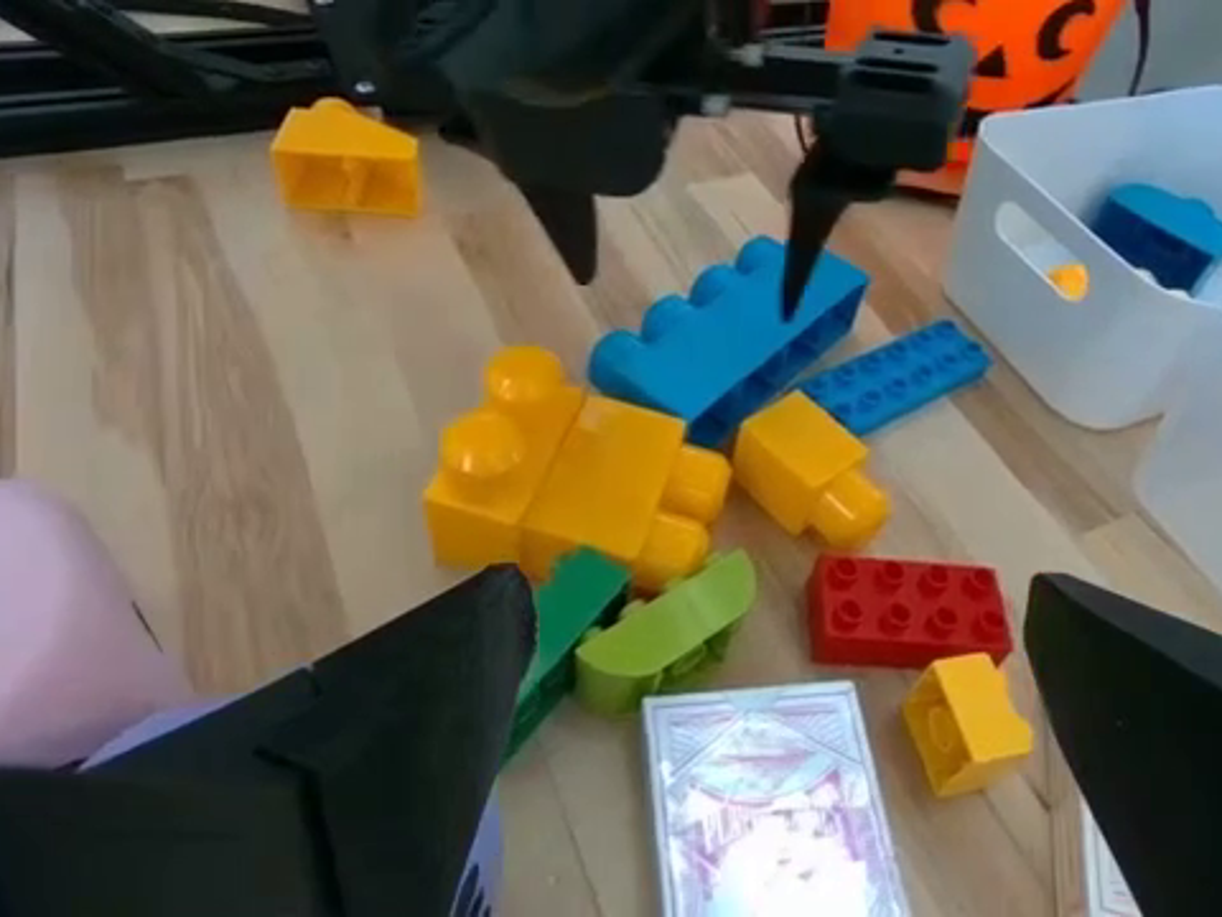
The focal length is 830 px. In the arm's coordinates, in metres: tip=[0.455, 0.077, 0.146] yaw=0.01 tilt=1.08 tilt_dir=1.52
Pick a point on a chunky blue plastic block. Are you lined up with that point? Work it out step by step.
Chunky blue plastic block: pixel (716, 355)
Spot straight below the gripper: (685, 890)
Offset right in the picture ≈ 0.008 m
Offset up in the picture ≈ 0.188 m
Picture right, in the arm's axes = (cos(yaw), sin(yaw)) = (cos(0.01), sin(0.01)) = (1.000, 0.010)
Picture up, in the arm's axes = (-sin(yaw), cos(yaw)) = (-0.010, 1.000)
Move = offset right × picture right + offset up × picture up = 0.008 × (1.000, 0.010) + 0.188 × (-0.010, 1.000) = (0.006, 0.188) m
Goal = tip + move = (0.455, 0.077) + (0.006, 0.188) = (0.461, 0.265) m
Distance to move = √(0.006² + 0.188²) = 0.188 m
Lined up (within 0.02 m)? 0.188 ≥ 0.02, so no
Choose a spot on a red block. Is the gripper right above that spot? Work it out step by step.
Red block: pixel (902, 612)
Spot straight below the gripper: (685, 890)
Offset right in the picture ≈ 0.071 m
Offset up in the picture ≈ 0.086 m
Picture right, in the arm's axes = (cos(yaw), sin(yaw)) = (cos(0.01), sin(0.01)) = (1.000, 0.010)
Picture up, in the arm's axes = (-sin(yaw), cos(yaw)) = (-0.010, 1.000)
Move = offset right × picture right + offset up × picture up = 0.071 × (1.000, 0.010) + 0.086 × (-0.010, 1.000) = (0.070, 0.087) m
Goal = tip + move = (0.455, 0.077) + (0.070, 0.087) = (0.525, 0.164) m
Distance to move = √(0.070² + 0.087²) = 0.112 m
Lined up (within 0.02 m)? 0.112 ≥ 0.02, so no
